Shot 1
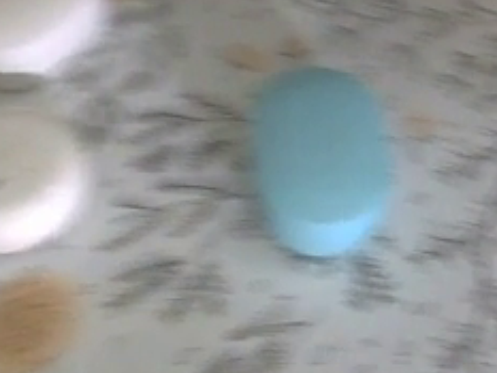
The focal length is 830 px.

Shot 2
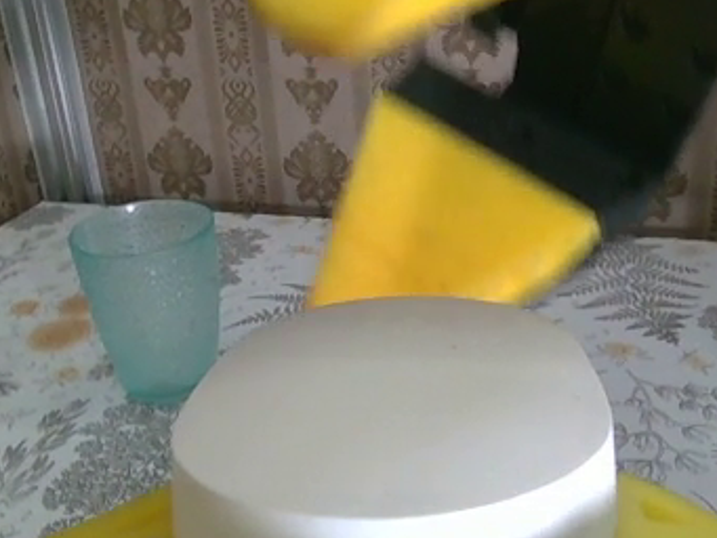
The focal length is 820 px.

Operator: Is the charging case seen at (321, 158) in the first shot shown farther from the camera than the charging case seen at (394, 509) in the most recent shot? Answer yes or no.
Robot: yes
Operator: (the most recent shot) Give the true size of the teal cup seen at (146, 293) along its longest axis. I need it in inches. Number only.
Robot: 4.6
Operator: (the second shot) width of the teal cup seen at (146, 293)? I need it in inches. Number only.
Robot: 2.6
